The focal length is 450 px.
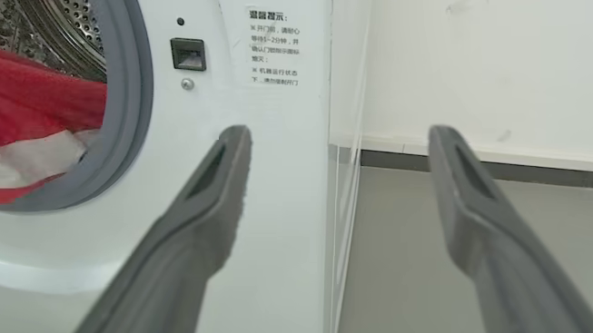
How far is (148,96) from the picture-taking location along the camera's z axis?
334mm

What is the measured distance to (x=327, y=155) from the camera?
1.013 ft

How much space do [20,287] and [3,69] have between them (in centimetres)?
23.3

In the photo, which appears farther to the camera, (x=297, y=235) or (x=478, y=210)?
(x=297, y=235)

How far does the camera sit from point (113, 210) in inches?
16.23

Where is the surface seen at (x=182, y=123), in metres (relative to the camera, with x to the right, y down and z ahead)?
(-0.085, -0.033, 0.341)

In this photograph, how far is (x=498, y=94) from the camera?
2.815 feet

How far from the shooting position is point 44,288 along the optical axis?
0.468 meters

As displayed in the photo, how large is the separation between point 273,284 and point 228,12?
0.231 meters

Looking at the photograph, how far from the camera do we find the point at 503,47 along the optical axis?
805 mm

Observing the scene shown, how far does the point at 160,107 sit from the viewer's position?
0.338m

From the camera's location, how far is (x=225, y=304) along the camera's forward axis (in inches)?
16.58

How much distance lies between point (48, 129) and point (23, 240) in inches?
5.64

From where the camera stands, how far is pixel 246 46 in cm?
27.1

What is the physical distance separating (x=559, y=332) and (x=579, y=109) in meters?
0.944

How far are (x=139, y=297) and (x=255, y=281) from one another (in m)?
0.331

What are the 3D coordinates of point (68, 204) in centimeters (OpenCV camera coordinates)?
(-19.9, 3.2, 41.6)

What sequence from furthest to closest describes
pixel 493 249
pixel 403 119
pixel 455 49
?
1. pixel 403 119
2. pixel 455 49
3. pixel 493 249

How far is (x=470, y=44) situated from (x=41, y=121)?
717mm

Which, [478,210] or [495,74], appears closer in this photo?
[478,210]

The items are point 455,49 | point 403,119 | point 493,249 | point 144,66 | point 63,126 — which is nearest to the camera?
point 493,249

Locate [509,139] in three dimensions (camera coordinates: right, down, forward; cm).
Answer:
(44.2, -5.6, 90.6)

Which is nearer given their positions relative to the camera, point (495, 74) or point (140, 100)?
point (140, 100)
